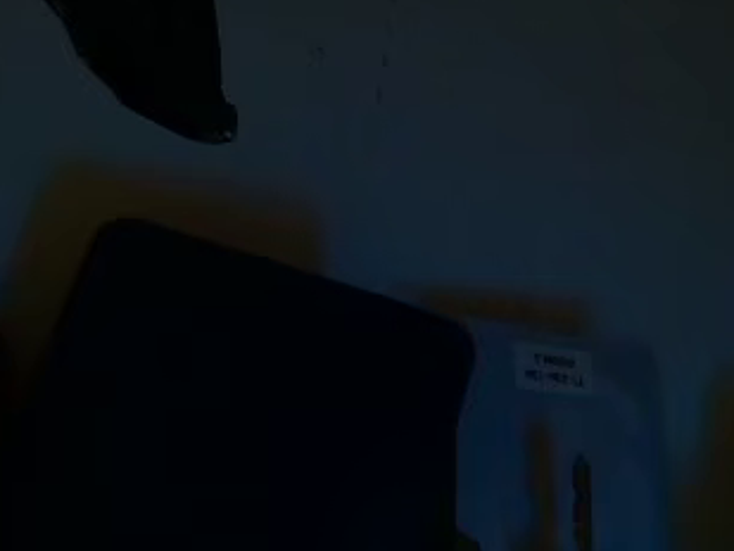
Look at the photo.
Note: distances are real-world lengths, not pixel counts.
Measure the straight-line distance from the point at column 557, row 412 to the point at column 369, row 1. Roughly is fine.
4 inches
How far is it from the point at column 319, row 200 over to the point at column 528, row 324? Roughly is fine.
2 inches
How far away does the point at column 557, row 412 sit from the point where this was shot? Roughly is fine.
9 inches
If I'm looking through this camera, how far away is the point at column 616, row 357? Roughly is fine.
9 inches
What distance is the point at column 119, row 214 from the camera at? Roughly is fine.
7 inches
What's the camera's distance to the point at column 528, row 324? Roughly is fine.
9 inches
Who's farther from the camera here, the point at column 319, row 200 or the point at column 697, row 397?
the point at column 697, row 397
